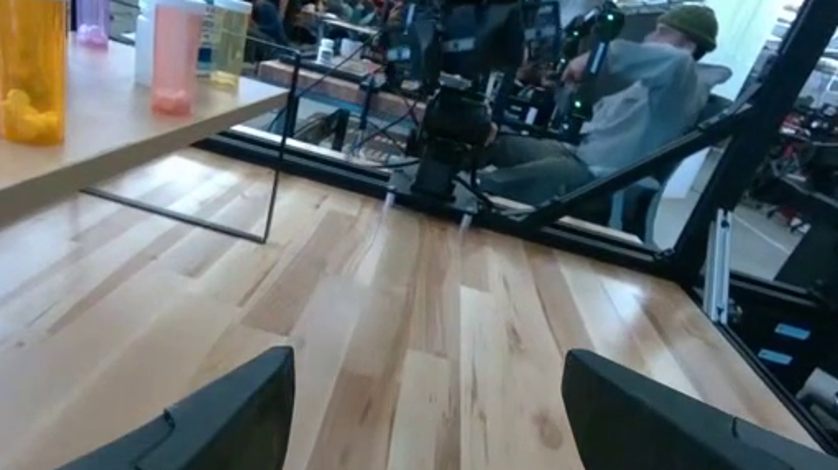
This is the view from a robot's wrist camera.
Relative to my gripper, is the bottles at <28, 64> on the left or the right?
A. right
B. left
B
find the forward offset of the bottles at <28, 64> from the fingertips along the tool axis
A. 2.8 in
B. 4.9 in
B
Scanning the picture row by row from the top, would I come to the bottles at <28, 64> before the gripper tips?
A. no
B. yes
B
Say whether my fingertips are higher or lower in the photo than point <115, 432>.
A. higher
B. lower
A
